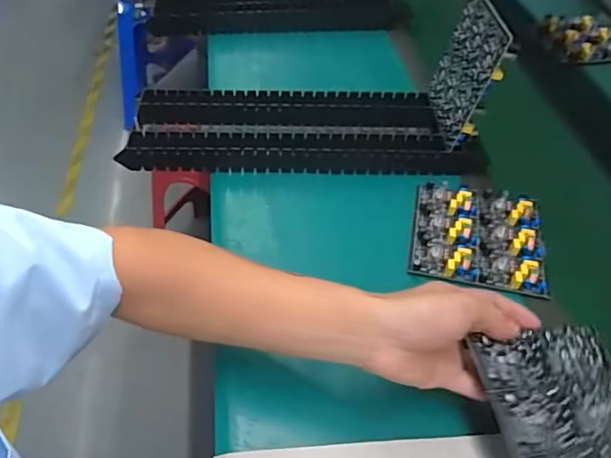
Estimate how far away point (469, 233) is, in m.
0.544
